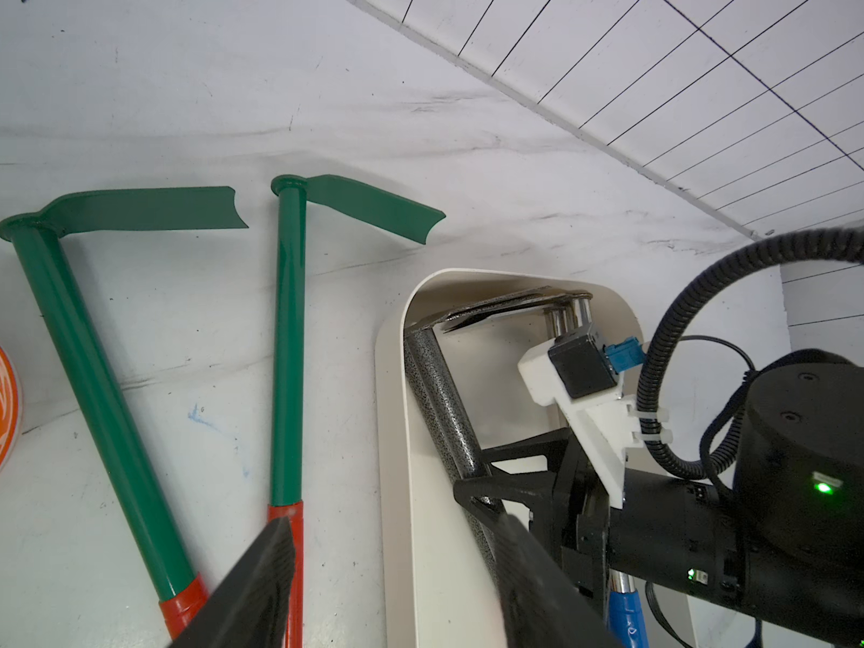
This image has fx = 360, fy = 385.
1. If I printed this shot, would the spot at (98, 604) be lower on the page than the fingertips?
Yes.
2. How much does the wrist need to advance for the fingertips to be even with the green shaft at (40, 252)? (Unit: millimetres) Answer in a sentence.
Counting only the direction the gripper points, the green shaft at (40, 252) is ahead of the jaw tips by 149 millimetres.
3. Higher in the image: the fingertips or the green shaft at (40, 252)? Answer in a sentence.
The green shaft at (40, 252) is higher in the image.
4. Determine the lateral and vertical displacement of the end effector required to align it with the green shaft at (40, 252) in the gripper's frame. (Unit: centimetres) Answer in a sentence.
To center the green shaft at (40, 252) on the tool axis, the gripper moves 20.2 centimetres to the left and 2.7 centimetres up.
